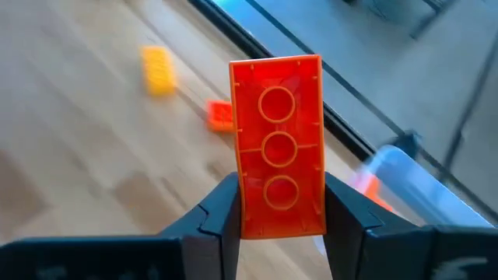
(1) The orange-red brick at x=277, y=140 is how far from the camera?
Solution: 3.6 in
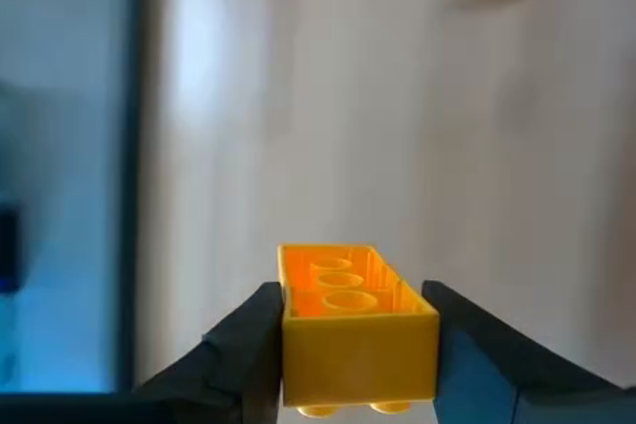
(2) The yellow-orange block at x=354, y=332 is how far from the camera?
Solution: 3.3 in
